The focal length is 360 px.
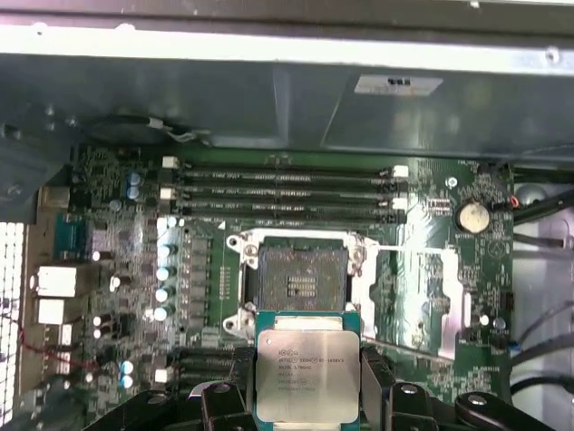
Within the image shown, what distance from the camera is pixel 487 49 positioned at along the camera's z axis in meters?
0.096

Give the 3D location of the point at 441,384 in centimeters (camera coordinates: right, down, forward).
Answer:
(10.4, 11.4, 24.0)

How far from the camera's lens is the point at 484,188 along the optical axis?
0.245m

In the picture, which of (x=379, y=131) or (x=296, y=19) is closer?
(x=296, y=19)

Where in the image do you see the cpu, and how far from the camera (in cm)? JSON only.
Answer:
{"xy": [306, 369], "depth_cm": 14.7}

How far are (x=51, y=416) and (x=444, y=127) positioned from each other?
285 millimetres

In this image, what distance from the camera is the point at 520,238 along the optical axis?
256 millimetres

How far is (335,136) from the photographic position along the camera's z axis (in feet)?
0.696

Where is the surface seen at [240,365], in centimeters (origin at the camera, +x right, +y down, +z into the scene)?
(-1.7, 5.5, 13.2)

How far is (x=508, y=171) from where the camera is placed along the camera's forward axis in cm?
24.5

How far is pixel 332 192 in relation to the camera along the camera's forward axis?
242mm

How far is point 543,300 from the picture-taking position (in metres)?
0.256

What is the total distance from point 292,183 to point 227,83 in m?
0.109

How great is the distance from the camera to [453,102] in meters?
0.150

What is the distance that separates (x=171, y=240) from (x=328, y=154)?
0.121 m

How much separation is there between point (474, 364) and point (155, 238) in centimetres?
23.2

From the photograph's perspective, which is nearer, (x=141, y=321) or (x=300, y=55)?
(x=300, y=55)

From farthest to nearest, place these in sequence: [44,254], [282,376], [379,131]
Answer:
[44,254], [379,131], [282,376]
